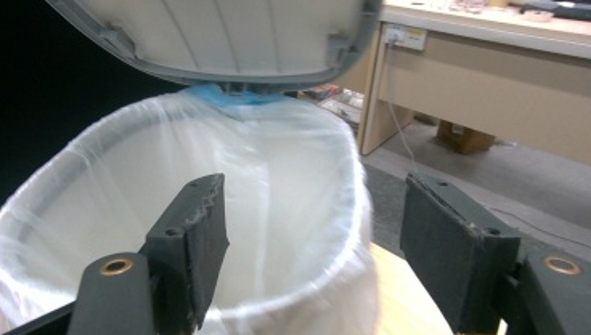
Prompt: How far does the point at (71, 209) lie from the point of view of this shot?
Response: Estimated at 22 centimetres.

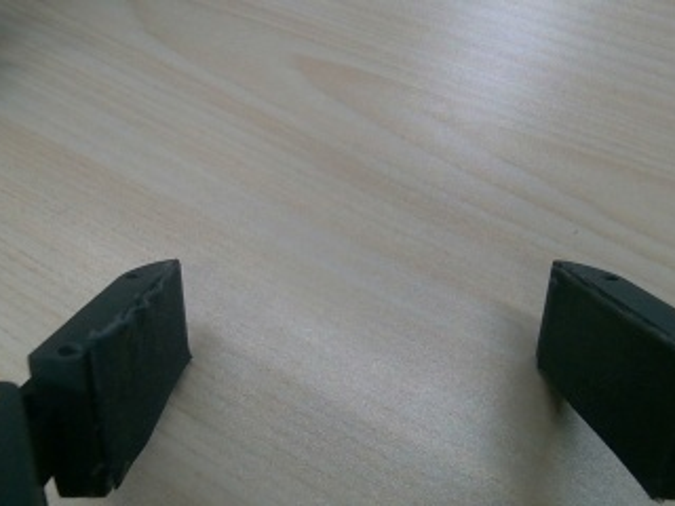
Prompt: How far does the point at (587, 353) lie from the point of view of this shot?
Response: Estimated at 8 centimetres.

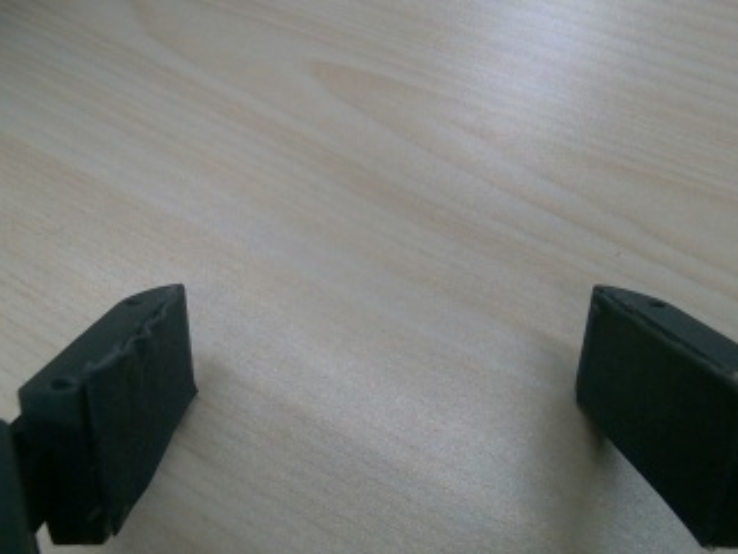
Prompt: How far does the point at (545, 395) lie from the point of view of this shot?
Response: Estimated at 11 centimetres.

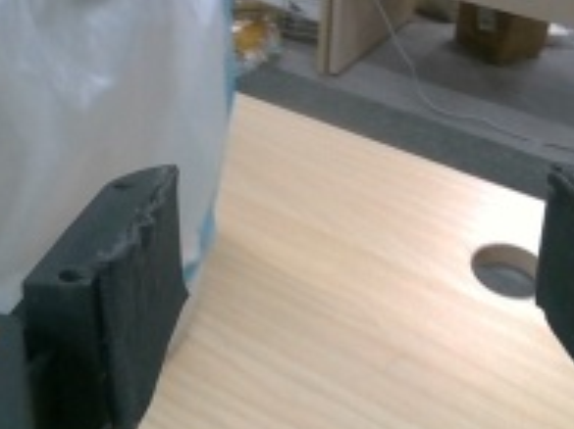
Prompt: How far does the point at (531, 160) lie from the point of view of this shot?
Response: Estimated at 156 centimetres.

